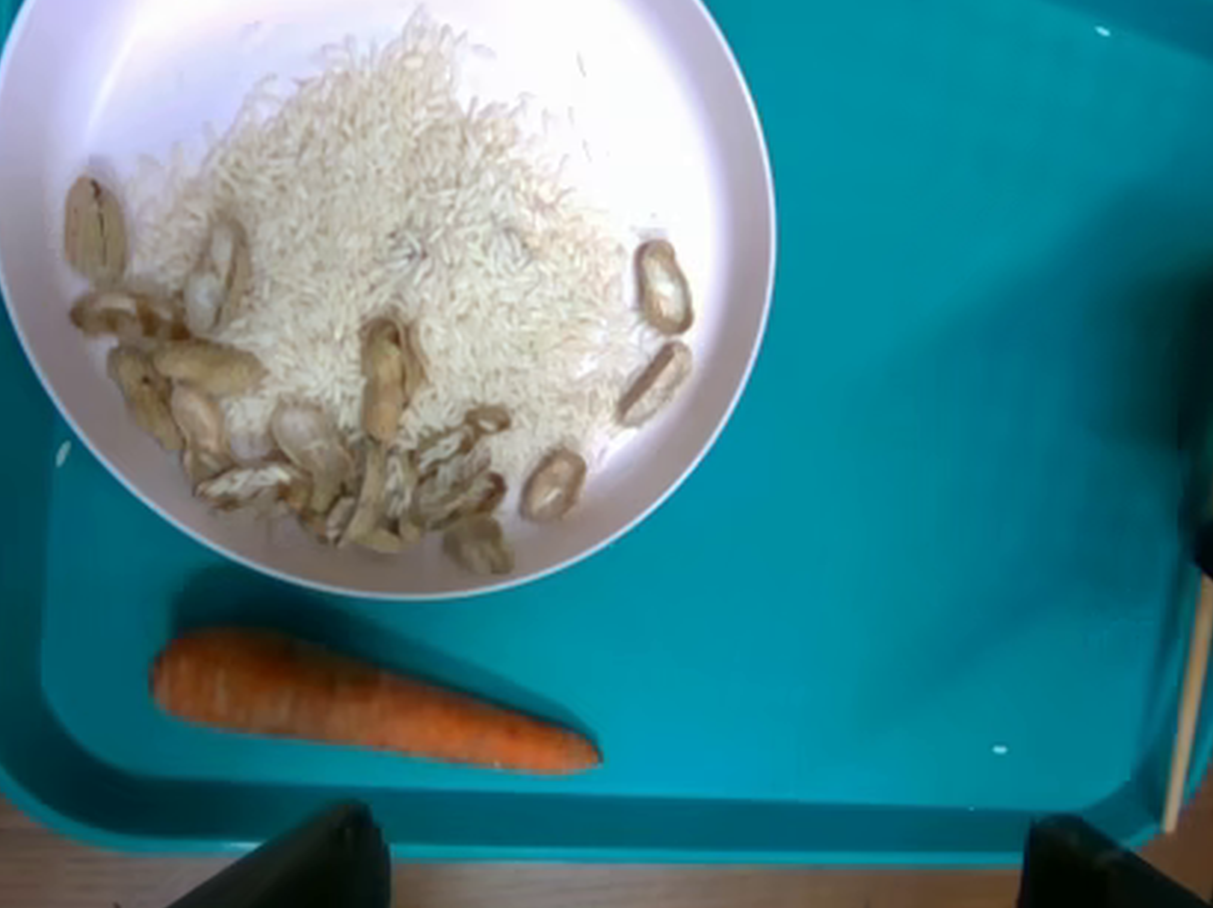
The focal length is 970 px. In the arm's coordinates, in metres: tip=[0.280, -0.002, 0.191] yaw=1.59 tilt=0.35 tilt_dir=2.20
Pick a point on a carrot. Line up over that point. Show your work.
Carrot: pixel (241, 681)
Going straight down, the gripper lands at: (510, 467)
Error right in the image ≈ -0.072 m
Error up in the image ≈ -0.049 m
Image right, in the arm's axes = (cos(yaw), sin(yaw)) = (cos(1.59), sin(1.59)) = (-0.019, 1.000)
Image up, in the arm's axes = (-sin(yaw), cos(yaw)) = (-1.000, -0.019)
Move = error right × image right + error up × image up = -0.072 × (-0.019, 1.000) + (-0.049) × (-1.000, -0.019) = (0.050, -0.071) m
New position = tip + move = (0.280, -0.002) + (0.050, -0.071) = (0.330, -0.073) m
Length of the move = √(0.050² + (-0.071)²) = 0.087 m
Lined up to begin with (within 0.02 m)? 0.087 ≥ 0.02, so no
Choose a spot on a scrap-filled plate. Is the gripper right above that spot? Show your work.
Scrap-filled plate: pixel (332, 170)
Going straight down, the gripper lands at: (510, 467)
Error right in the image ≈ -0.041 m
Error up in the image ≈ 0.078 m
Image right, in the arm's axes = (cos(yaw), sin(yaw)) = (cos(1.59), sin(1.59)) = (-0.019, 1.000)
Image up, in the arm's axes = (-sin(yaw), cos(yaw)) = (-1.000, -0.019)
Move = error right × image right + error up × image up = -0.041 × (-0.019, 1.000) + 0.078 × (-1.000, -0.019) = (-0.077, -0.042) m
New position = tip + move = (0.280, -0.002) + (-0.077, -0.042) = (0.203, -0.044) m
Length of the move = √((-0.077)² + (-0.042)²) = 0.088 m
Lined up (within 0.02 m)? 0.088 ≥ 0.02, so no
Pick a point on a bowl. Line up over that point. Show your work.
Bowl: pixel (134, 60)
Going straight down, the gripper lands at: (510, 467)
Error right in the image ≈ -0.082 m
Error up in the image ≈ 0.102 m
Image right, in the arm's axes = (cos(yaw), sin(yaw)) = (cos(1.59), sin(1.59)) = (-0.019, 1.000)
Image up, in the arm's axes = (-sin(yaw), cos(yaw)) = (-1.000, -0.019)
Move = error right × image right + error up × image up = -0.082 × (-0.019, 1.000) + 0.102 × (-1.000, -0.019) = (-0.100, -0.084) m
New position = tip + move = (0.280, -0.002) + (-0.100, -0.084) = (0.180, -0.086) m
Length of the move = √((-0.100)² + (-0.084)²) = 0.131 m
Lined up to begin with (within 0.02 m)? 0.131 ≥ 0.02, so no
